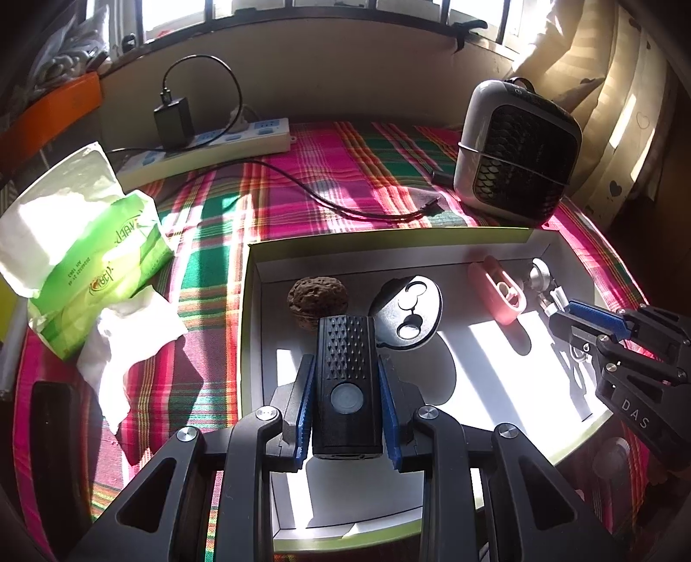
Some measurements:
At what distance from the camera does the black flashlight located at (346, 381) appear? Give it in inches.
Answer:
Looks like 4.2 inches.
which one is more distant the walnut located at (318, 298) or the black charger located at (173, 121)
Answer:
The black charger, by depth.
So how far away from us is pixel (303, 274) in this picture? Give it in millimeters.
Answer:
I'd estimate 163 millimeters.
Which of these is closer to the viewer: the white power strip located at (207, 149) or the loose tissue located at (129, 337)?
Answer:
The loose tissue is closest.
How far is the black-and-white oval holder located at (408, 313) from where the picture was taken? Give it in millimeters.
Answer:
It's roughly 135 millimeters from the lens.
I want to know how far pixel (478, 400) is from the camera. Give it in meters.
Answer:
Approximately 0.125 meters.
